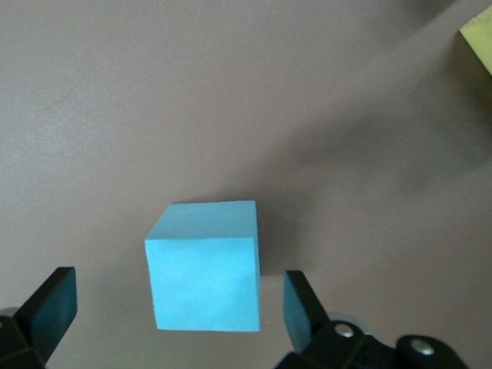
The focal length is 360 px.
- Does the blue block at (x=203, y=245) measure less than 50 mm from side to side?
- no
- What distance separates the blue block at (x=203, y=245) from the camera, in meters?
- It's about 0.194 m away.
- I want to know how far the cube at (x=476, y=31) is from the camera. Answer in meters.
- Roughly 0.193 m.
